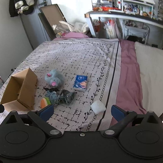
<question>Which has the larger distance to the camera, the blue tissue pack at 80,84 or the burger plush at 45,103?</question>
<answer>blue tissue pack</answer>
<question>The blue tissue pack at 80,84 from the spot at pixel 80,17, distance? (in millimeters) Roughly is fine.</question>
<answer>1114</answer>
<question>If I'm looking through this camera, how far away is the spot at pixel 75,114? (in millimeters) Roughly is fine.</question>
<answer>340</answer>
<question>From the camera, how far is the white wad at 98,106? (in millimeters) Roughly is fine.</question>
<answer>321</answer>
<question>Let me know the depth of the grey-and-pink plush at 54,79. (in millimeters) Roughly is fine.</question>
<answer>393</answer>
